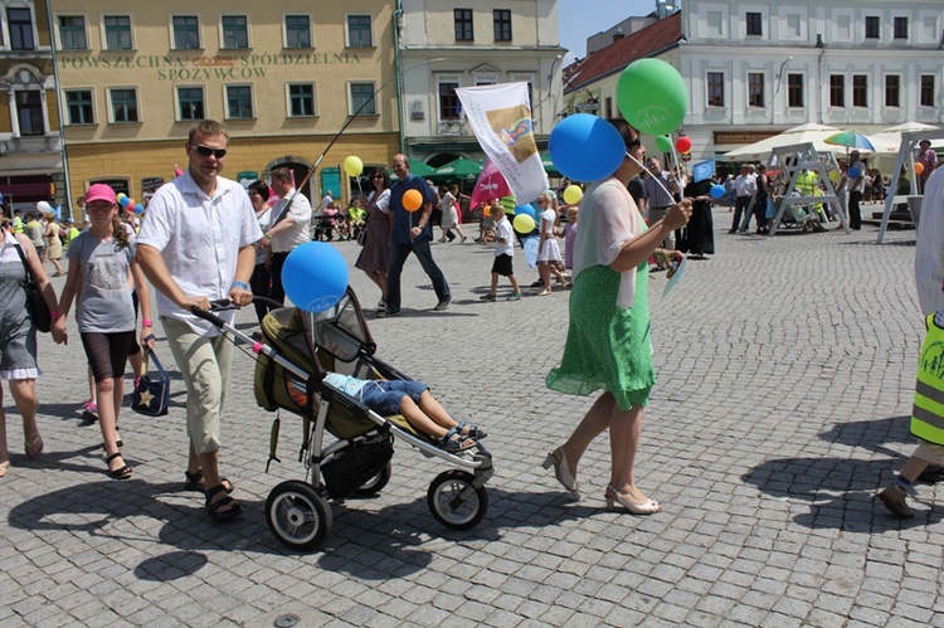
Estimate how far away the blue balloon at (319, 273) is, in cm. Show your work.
Opposite edges: (315, 241), (315, 313)
True size ≈ 31.3 cm
Size in the image = 313 − 241 = 72 px
Focal length ≈ 830 px
Depth = focal length × true size / size in the image = 830 × 31.3 / 72 = 360.8 cm
